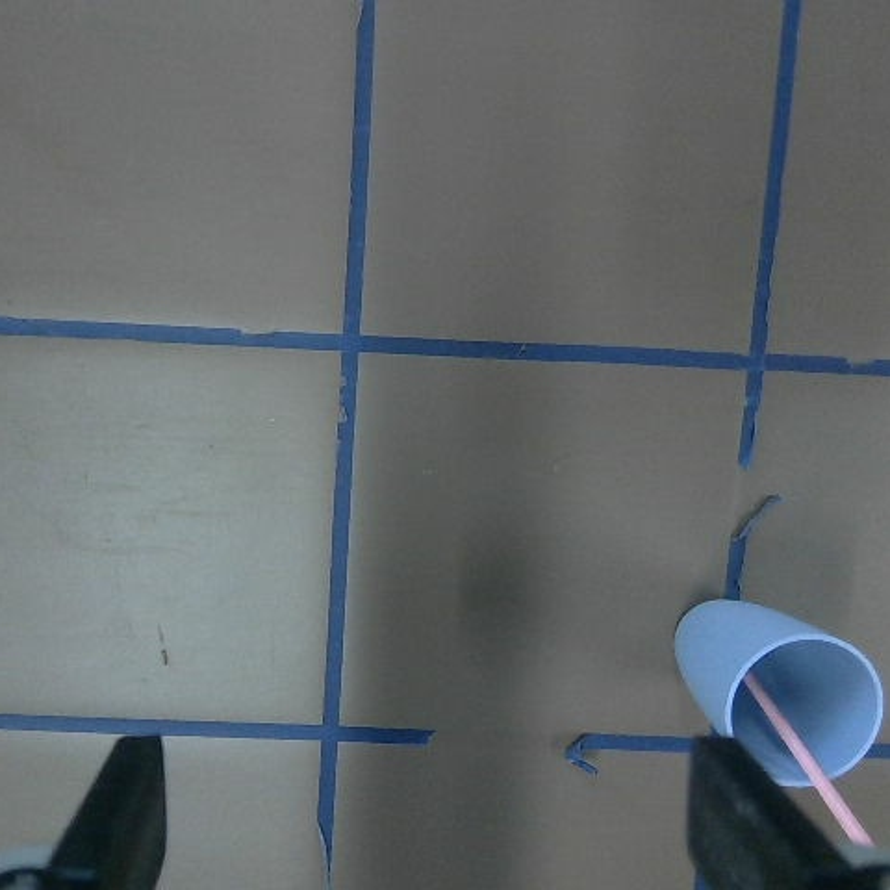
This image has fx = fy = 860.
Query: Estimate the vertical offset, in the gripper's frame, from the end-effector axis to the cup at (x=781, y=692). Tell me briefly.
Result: Go 12.0 cm down.
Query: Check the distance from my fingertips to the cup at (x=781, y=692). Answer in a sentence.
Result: From the fingertips, the distance to the cup at (x=781, y=692) comes to 42.0 cm.
